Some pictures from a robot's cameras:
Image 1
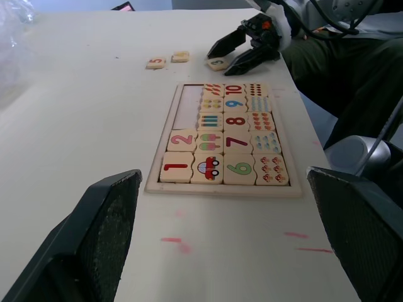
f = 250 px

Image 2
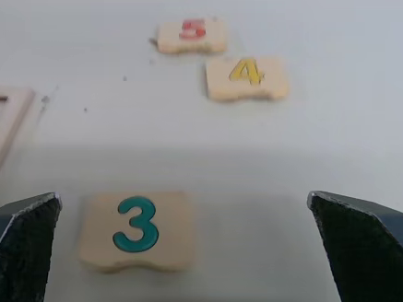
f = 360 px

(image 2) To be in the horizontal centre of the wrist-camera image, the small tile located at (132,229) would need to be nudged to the right.
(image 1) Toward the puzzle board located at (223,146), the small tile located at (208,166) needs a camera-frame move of 15 mm to the right, 19 mm up and 22 mm forward.
